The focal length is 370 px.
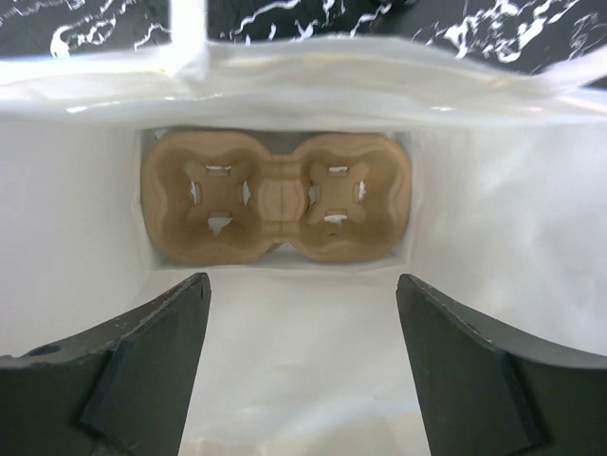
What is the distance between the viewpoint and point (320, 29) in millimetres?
314

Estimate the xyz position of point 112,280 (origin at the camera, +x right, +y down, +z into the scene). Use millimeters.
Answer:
(-129, 32, 243)

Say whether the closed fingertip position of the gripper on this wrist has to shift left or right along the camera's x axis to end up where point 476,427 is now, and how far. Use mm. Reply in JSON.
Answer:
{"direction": "right", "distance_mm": 38}

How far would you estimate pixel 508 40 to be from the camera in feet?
1.098

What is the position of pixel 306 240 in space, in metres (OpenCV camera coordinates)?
(0.000, 0.007, 0.313)

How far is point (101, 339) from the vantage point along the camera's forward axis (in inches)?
3.24

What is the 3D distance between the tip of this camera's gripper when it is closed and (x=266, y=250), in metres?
0.161

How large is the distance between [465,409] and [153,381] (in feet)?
0.251

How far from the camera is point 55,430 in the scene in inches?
2.39

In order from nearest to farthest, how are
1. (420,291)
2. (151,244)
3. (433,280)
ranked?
(420,291) < (433,280) < (151,244)

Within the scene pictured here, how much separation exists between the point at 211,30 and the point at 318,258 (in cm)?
20.8

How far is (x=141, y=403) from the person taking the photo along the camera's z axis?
0.287 ft

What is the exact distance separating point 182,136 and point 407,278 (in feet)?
0.687

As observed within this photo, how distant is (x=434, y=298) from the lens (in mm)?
110

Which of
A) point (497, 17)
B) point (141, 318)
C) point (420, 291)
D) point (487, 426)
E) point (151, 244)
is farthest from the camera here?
point (497, 17)

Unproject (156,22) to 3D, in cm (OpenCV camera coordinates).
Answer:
(-12.1, -16.9, 29.7)

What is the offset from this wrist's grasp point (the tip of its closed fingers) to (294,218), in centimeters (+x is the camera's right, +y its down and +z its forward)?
(-0.9, -3.0, 15.3)

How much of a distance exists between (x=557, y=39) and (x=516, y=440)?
0.397 meters

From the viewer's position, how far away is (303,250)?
0.311 metres

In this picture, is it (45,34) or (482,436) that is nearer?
(482,436)

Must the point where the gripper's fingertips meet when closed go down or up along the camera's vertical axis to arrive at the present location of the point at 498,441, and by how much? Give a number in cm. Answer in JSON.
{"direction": "down", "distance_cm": 2.2}

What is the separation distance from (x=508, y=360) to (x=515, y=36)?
1.207 ft

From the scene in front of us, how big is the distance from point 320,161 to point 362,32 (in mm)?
117

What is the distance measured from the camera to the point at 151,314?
0.325 feet

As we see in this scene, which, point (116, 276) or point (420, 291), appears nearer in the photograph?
point (420, 291)

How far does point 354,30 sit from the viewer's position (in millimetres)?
317

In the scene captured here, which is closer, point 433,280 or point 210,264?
point 433,280
